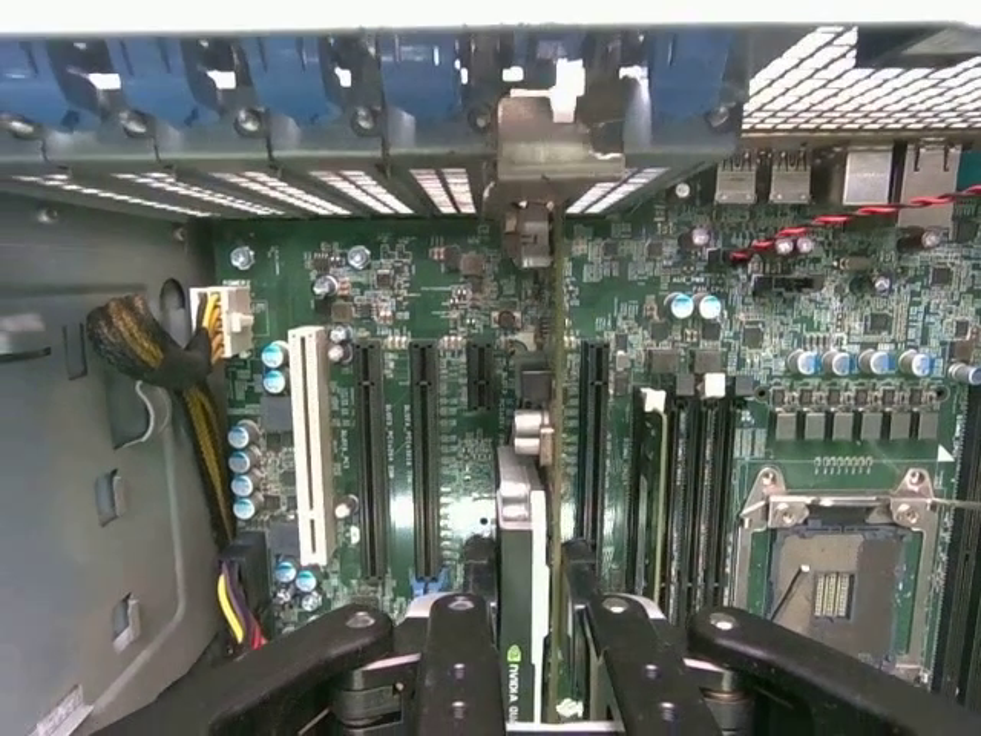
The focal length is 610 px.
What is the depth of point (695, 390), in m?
0.21
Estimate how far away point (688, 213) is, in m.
0.21
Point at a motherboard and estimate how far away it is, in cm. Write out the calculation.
Location: (751, 417)
Edges: (227, 395), (962, 453)
Span in the image = sqrt((962 - 227)^2 + (453 - 395)^2) = 737 px
Real span ≈ 27.7 cm
Depth = focal length * real span / span in the image = 610 * 27.7 / 737 = 22.9 cm
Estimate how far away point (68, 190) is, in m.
0.14
